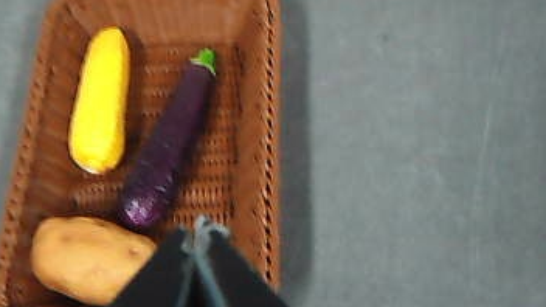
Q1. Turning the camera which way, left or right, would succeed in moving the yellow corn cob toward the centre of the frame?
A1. Left.

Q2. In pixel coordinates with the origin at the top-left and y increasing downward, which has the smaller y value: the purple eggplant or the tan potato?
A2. The purple eggplant.

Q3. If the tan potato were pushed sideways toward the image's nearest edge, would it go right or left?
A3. Left.

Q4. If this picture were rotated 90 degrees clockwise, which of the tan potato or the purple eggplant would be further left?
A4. The tan potato.

